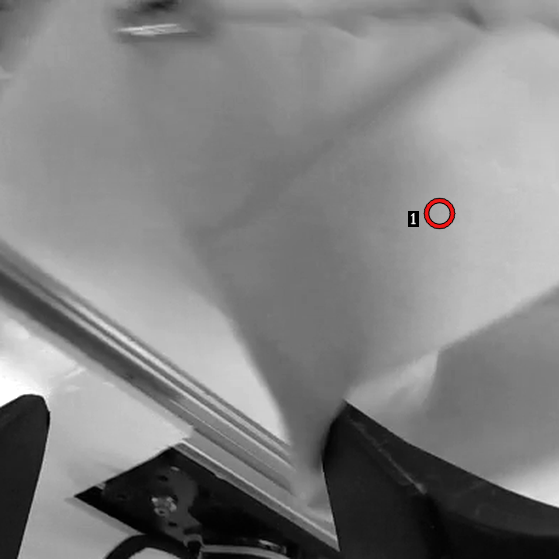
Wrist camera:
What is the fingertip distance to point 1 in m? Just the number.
0.087
